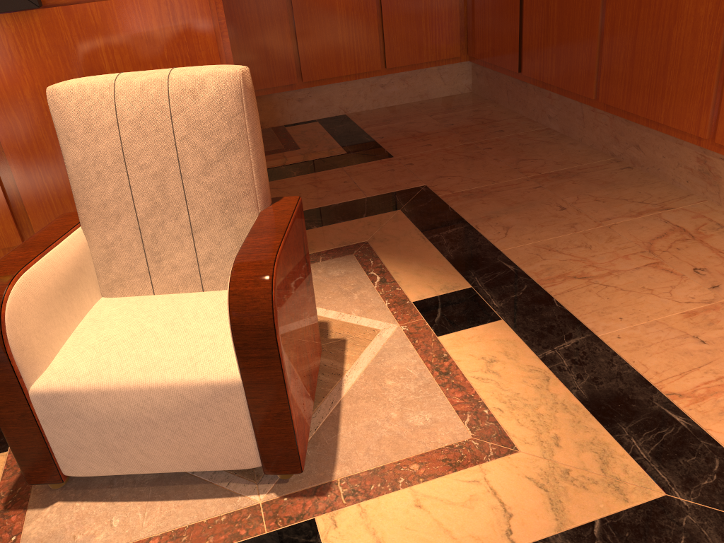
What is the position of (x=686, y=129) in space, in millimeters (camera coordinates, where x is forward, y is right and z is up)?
(2793, 1445, 520)

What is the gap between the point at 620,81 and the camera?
3144 millimetres

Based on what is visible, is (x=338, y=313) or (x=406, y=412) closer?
(x=406, y=412)

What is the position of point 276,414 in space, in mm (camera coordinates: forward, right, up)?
(1500, -204, -403)

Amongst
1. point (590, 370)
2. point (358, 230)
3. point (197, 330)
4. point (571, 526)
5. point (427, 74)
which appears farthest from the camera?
point (427, 74)

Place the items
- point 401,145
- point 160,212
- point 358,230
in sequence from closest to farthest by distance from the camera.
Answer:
point 160,212 → point 358,230 → point 401,145

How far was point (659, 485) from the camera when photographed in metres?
1.50

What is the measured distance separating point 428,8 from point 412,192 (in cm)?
191

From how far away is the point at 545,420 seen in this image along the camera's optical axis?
1729 millimetres

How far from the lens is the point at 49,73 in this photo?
2.01 meters

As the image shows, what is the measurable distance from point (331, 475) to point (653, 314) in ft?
4.01

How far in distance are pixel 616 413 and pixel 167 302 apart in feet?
4.18

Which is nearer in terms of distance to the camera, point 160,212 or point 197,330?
point 197,330

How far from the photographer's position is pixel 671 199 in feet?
9.45

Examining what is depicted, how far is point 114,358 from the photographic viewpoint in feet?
5.05

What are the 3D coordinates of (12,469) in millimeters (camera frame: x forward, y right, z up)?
(1761, -982, -626)

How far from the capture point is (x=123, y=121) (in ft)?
5.41

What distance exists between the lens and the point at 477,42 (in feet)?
14.9

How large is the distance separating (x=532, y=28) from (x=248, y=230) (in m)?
2.77

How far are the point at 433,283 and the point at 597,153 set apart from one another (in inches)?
63.9

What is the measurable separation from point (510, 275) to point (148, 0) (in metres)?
1.60

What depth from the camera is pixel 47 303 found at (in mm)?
1574

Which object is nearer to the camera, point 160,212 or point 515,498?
point 515,498
